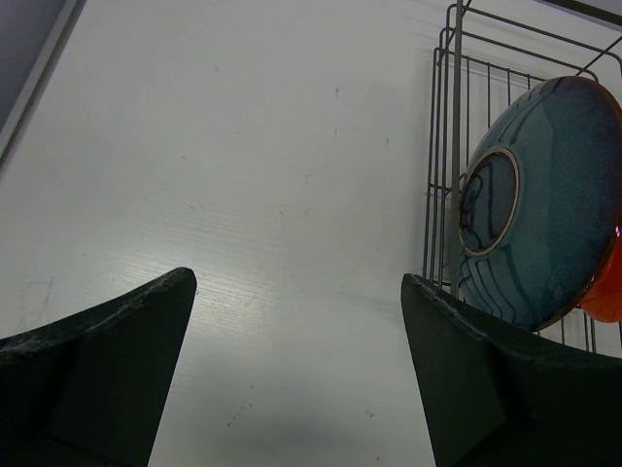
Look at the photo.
depth of the spot at (411, 408)
[a] 619 millimetres
[b] 377 millimetres
[b]
What depth does the camera see the spot at (139, 30) at?
[a] 3036 millimetres
[b] 1572 millimetres
[c] 814 millimetres
[d] 422 millimetres
[d]
Give the depth of the spot at (550, 194) relative to the camera.
[a] 558 millimetres
[b] 261 millimetres
[c] 2555 millimetres
[d] 1194 millimetres
[b]
How far does the spot at (331, 422) sit from the spot at (550, 194)?
[a] 126 millimetres
[b] 270 millimetres
[b]
how far away is the spot at (228, 33) from the spot at (353, 191)
[a] 661 millimetres
[b] 236 millimetres
[c] 395 millimetres
[b]
